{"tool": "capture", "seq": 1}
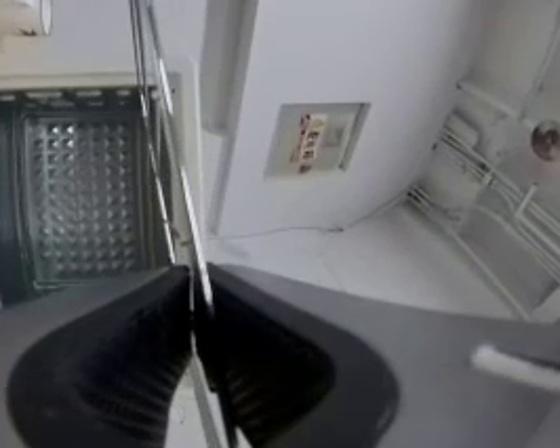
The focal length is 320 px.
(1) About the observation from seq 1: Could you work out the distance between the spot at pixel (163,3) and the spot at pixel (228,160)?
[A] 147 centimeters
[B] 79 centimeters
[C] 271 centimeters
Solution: B
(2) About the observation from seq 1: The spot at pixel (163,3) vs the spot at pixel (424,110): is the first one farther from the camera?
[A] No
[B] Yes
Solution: A
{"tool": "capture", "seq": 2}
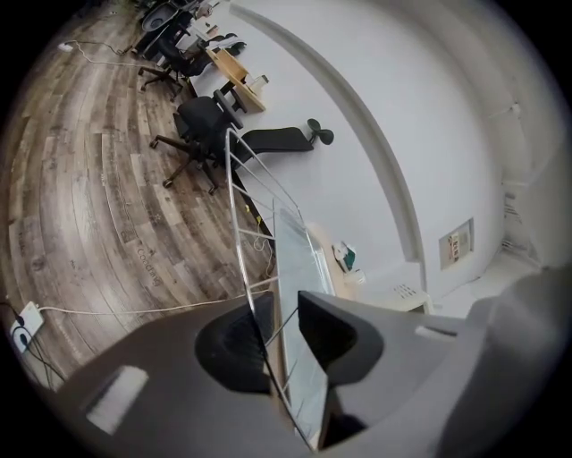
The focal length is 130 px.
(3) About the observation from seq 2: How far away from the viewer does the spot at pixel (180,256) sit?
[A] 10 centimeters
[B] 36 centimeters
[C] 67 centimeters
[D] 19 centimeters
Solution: C
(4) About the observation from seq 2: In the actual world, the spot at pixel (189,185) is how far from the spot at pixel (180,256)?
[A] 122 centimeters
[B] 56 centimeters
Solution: B
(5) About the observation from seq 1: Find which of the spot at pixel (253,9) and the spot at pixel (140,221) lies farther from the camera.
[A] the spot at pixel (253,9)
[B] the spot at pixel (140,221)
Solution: A
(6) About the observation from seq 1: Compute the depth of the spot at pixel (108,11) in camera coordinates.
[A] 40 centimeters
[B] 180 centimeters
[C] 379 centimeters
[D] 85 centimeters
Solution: D
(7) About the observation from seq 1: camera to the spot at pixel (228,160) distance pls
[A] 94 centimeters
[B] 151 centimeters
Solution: B
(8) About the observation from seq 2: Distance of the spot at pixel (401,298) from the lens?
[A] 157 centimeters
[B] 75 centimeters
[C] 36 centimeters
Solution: C
